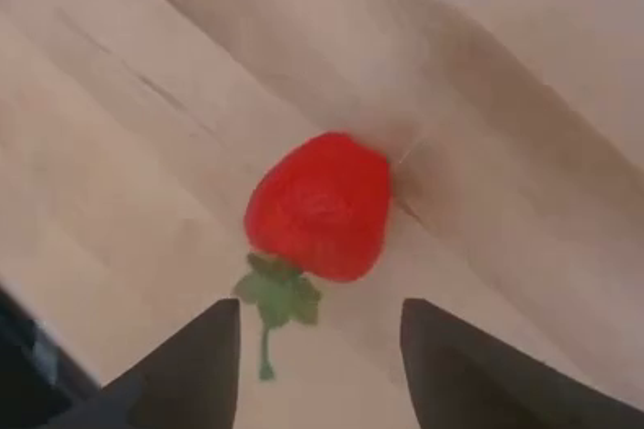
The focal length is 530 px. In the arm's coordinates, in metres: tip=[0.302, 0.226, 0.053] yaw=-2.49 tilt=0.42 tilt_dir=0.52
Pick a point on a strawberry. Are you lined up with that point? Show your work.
Strawberry: pixel (317, 211)
Spot straight below the gripper: (378, 250)
Offset right in the picture ≈ -0.015 m
Offset up in the picture ≈ 0.012 m
Picture right, in the arm's axes = (cos(yaw), sin(yaw)) = (cos(-2.49), sin(-2.49)) = (-0.795, -0.606)
Picture up, in the arm's axes = (-sin(yaw), cos(yaw)) = (0.606, -0.795)
Move = offset right × picture right + offset up × picture up = -0.015 × (-0.795, -0.606) + 0.012 × (0.606, -0.795) = (0.019, 0.000) m
Target = tip + move = (0.302, 0.226) + (0.019, 0.000) = (0.321, 0.226) m
Length of the move = √(0.019² + 0.000²) = 0.019 m
Lined up (within 0.02 m)? 0.019 < 0.02, so yes
